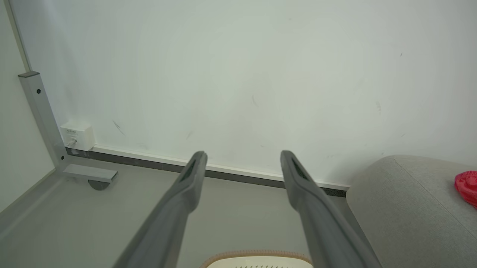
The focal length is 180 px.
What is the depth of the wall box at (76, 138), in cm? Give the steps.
Actual size ≈ 10.3 cm
Opposite edges: (76, 149), (78, 122)
Size in the image = √((78 − 76)² + (149 − 122)²) = 27 px
Depth = focal length × actual size ÷ size in the image = 180 × 10.3 ÷ 27 = 68.7 cm
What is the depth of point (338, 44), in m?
0.520
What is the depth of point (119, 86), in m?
0.594
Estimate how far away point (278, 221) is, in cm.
66.8
